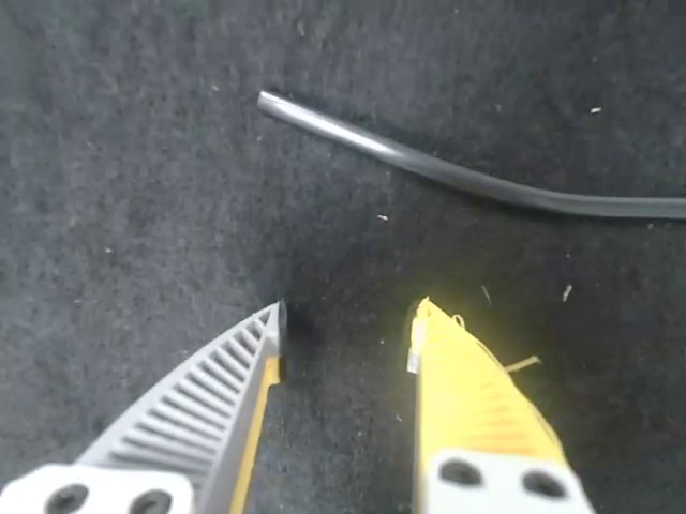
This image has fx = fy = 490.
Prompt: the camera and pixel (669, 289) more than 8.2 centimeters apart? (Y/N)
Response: Y

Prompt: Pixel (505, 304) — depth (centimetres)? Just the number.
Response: 13.4

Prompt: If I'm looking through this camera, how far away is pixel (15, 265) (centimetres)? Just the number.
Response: 13.8

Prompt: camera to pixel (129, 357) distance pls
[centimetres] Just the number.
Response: 14.3

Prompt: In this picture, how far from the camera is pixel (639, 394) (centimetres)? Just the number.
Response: 13.9

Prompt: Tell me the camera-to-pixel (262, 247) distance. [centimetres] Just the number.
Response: 13.2

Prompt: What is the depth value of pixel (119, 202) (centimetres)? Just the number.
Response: 13.1

